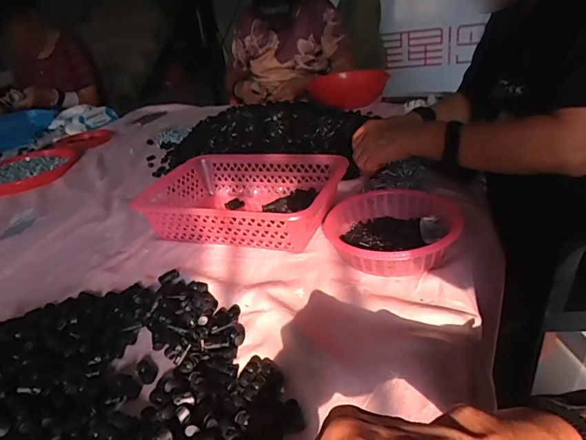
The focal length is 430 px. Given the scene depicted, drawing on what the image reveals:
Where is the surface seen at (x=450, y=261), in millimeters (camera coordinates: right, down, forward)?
(197, 51, 543)

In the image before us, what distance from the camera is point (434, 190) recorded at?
0.70 meters

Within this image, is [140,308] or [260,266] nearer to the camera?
[140,308]

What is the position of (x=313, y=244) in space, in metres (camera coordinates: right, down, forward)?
(0.029, 0.035, 0.619)

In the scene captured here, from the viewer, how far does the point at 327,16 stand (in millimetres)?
1285

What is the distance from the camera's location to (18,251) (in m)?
0.70

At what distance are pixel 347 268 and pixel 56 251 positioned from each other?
18.61 inches

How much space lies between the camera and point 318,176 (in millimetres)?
720

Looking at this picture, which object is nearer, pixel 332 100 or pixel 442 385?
pixel 442 385

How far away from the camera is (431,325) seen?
17.72 inches

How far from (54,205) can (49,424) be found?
1.919ft

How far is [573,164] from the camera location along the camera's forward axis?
1.880ft

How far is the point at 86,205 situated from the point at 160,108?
2.299 feet

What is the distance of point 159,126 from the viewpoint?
1.32 metres

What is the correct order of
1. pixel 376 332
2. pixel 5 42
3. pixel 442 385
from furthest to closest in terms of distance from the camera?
pixel 5 42, pixel 376 332, pixel 442 385

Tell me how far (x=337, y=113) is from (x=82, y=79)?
105.6 centimetres

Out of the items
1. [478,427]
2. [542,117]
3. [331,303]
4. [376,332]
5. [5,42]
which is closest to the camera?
[478,427]

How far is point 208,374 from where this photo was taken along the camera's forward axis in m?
0.42

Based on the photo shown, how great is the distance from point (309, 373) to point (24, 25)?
1.65 m

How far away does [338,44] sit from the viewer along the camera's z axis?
1344 mm

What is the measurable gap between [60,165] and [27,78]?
2.590 feet

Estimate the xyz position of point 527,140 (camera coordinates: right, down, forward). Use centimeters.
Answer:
(31.4, -10.7, 58.2)
